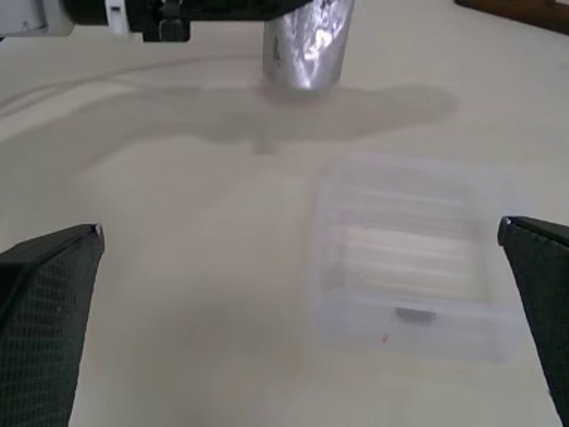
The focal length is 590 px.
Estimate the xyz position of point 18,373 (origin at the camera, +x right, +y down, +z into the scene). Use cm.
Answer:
(-3.1, 1.9, 6.8)

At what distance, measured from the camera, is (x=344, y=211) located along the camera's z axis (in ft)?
1.13

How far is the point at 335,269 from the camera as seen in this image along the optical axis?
1.009 feet

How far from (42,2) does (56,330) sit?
0.924 feet

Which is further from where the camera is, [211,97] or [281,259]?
[211,97]

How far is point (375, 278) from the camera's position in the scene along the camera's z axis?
1.000 feet

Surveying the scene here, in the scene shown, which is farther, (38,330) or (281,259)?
(281,259)

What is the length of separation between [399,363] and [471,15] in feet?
1.34

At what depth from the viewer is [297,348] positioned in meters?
0.27

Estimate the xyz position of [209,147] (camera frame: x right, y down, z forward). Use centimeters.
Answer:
(-5.0, -4.4, 38.3)

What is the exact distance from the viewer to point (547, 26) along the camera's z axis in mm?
541

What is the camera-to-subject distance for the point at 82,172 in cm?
35.9

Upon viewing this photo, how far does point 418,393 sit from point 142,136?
239mm

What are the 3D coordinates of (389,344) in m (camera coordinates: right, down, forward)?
(0.047, 0.059, 0.271)

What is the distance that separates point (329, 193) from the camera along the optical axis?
0.35 m

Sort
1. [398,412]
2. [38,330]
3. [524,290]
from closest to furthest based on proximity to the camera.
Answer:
[38,330] → [524,290] → [398,412]

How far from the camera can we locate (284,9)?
1.102ft

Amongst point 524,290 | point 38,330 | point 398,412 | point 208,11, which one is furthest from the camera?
point 208,11

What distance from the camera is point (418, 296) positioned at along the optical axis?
0.978 ft

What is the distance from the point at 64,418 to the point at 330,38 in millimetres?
316

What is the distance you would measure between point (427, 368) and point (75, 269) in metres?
0.21

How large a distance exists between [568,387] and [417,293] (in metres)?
0.21

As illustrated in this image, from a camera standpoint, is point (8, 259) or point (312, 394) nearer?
point (8, 259)
